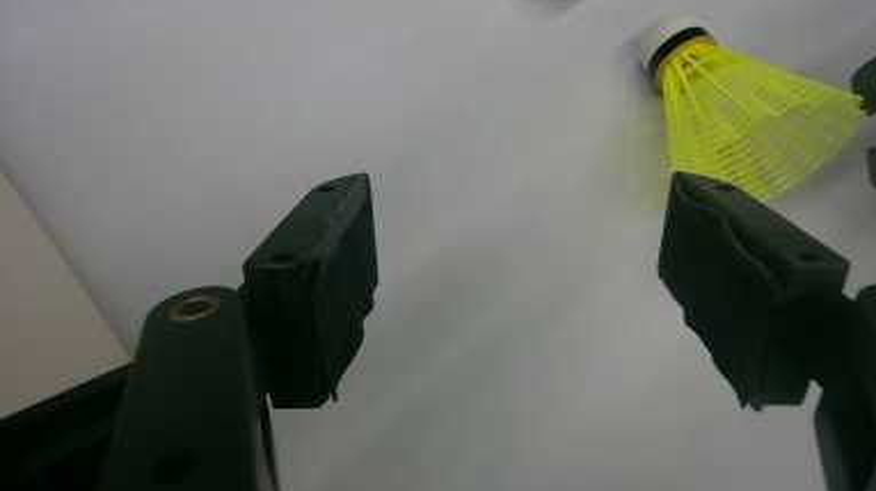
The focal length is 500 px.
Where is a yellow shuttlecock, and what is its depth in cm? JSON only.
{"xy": [762, 122], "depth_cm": 16.8}
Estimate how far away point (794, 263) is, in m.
0.072
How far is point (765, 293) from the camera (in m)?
0.075
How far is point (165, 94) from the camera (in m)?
0.194
